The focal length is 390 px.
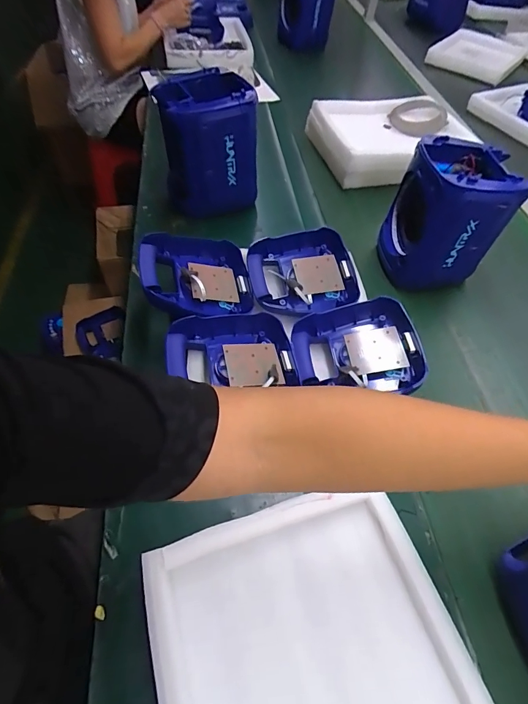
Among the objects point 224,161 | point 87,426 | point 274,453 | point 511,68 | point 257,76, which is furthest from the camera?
point 511,68

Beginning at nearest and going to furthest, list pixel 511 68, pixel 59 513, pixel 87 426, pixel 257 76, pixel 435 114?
pixel 87 426
pixel 59 513
pixel 435 114
pixel 257 76
pixel 511 68

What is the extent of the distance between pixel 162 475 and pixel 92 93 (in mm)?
1551

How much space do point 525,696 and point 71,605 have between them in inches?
20.69

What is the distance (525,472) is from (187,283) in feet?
1.653

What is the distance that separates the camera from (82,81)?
1.409 metres

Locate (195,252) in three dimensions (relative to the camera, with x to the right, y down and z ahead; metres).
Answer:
(-0.118, -0.171, 0.678)

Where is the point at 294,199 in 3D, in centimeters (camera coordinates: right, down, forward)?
(7.2, -36.3, 94.1)

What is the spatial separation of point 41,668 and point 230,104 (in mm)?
840

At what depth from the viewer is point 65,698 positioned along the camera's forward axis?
41.4cm

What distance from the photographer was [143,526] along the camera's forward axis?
480mm

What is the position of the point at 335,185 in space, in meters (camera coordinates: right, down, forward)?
(0.185, -0.427, 1.013)

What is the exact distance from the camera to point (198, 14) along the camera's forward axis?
1.396 m

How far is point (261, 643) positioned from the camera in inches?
16.53

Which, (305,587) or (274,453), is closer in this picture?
(274,453)

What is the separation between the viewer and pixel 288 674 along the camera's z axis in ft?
1.332

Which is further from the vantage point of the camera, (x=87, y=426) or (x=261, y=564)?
(x=261, y=564)

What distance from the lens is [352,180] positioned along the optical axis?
94.8cm

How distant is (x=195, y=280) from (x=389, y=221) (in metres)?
0.435

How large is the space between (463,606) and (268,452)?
36.8cm

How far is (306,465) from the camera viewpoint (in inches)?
11.26

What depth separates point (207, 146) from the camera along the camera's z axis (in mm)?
738

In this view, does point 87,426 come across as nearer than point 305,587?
Yes
